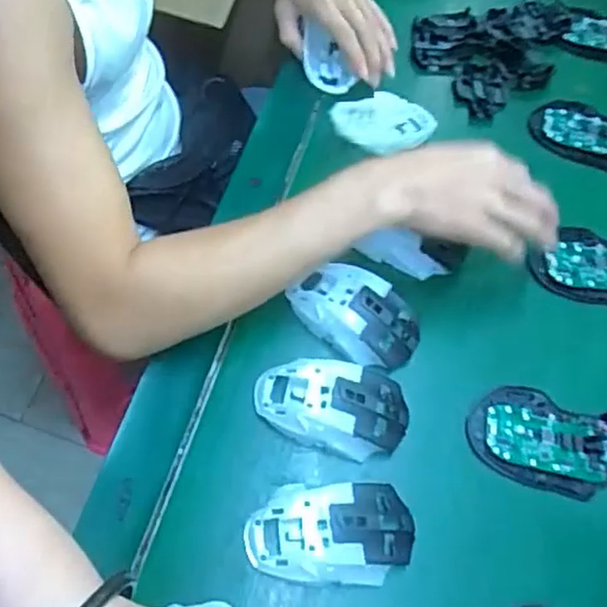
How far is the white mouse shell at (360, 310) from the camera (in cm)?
55.4
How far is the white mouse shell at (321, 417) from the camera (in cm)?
51.7
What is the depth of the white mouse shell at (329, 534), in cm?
47.3
